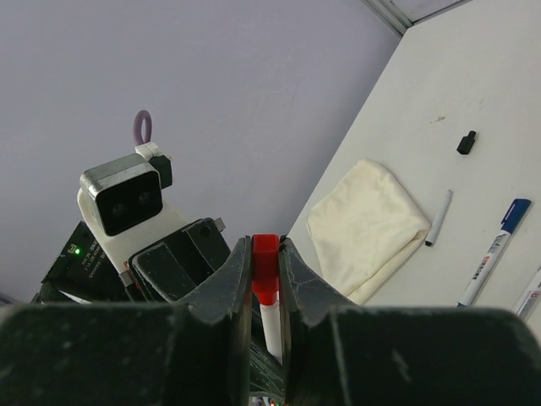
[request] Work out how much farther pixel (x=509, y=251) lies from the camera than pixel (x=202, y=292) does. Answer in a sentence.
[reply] Depth difference is 26.2 cm.
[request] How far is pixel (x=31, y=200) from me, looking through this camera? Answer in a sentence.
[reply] The camera is 66.7 cm from pixel (x=31, y=200).
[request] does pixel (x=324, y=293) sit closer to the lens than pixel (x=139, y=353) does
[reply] No.
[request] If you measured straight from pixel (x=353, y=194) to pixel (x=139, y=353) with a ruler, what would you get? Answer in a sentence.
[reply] I'd say 59.6 cm.
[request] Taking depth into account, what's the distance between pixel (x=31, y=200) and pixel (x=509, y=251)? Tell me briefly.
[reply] Best guess: 80.9 cm.
